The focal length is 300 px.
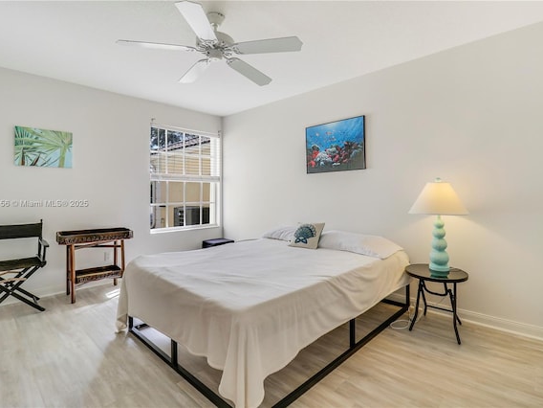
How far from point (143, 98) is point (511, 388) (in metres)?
4.91

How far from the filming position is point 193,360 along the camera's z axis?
2168 mm

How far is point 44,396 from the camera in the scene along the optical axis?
5.87ft

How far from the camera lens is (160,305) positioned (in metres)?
2.07

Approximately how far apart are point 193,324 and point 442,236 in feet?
7.32

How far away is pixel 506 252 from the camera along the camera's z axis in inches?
103

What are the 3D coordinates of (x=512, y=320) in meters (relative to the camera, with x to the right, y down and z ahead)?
(2.12, 1.02, 2.60)

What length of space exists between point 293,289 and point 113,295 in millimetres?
2689

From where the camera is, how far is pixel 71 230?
3734mm

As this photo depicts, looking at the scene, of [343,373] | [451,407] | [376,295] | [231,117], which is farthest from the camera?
[231,117]

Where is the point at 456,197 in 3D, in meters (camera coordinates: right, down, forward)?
(1.61, -0.05, 2.59)

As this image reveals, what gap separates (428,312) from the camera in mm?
3039

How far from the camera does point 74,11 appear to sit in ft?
7.30

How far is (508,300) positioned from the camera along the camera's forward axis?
263 cm

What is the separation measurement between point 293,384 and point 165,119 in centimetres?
405

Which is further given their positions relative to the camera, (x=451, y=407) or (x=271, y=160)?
(x=271, y=160)

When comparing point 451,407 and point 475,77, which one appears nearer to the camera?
point 451,407

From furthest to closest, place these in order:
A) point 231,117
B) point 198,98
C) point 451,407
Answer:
point 231,117 > point 198,98 > point 451,407

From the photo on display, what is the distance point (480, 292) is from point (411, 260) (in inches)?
25.2

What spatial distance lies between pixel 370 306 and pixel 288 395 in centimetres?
107

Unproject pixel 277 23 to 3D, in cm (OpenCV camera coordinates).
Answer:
(5, -146, 241)

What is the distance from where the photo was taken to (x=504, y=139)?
2602mm

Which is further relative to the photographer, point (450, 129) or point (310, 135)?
point (310, 135)
